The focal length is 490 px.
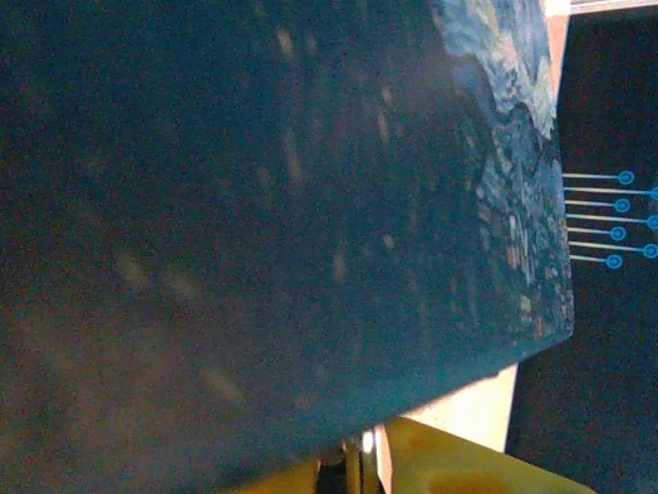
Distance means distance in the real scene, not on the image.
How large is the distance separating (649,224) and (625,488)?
325mm

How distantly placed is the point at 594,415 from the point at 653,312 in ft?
0.485

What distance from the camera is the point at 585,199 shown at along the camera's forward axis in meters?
0.642

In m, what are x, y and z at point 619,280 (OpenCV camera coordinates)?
(0.371, 0.043, 0.605)

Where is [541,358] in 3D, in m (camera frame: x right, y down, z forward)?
(0.286, 0.150, 0.639)

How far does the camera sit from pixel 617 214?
0.618 m

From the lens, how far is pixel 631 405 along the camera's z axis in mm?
576

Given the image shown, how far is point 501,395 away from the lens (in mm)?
539

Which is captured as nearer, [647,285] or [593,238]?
[647,285]

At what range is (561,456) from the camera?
0.607m

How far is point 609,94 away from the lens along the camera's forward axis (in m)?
0.645

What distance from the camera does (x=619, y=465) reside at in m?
0.573

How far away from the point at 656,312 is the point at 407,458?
0.643 meters

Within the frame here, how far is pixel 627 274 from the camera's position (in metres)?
0.601

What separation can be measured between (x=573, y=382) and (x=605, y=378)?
39mm

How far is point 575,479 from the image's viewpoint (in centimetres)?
59.5

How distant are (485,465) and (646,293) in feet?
2.098

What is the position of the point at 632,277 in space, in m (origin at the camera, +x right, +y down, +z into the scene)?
(0.383, 0.038, 0.598)

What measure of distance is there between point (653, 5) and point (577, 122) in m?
0.173
